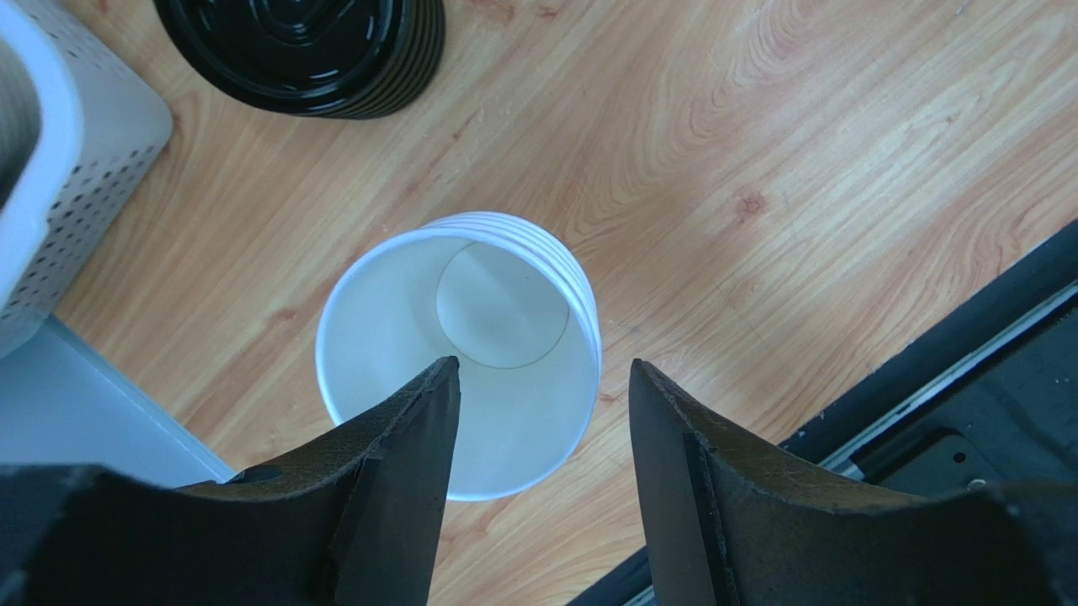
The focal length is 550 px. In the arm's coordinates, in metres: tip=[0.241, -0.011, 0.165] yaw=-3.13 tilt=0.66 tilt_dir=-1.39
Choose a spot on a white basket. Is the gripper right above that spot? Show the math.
White basket: pixel (77, 163)
Spot straight below the gripper: (583, 279)
Error right in the image ≈ -0.191 m
Error up in the image ≈ 0.058 m
Image right, in the arm's axes = (cos(yaw), sin(yaw)) = (cos(-3.13), sin(-3.13)) = (-1.000, -0.012)
Image up, in the arm's axes = (-sin(yaw), cos(yaw)) = (0.012, -1.000)
Move = error right × image right + error up × image up = -0.191 × (-1.000, -0.012) + 0.058 × (0.012, -1.000) = (0.192, -0.056) m
Goal = tip + move = (0.241, -0.011) + (0.192, -0.056) = (0.433, -0.067) m
Length of the move = √(0.192² + (-0.056)²) = 0.200 m
Lined up (within 0.02 m)? 0.200 ≥ 0.02, so no
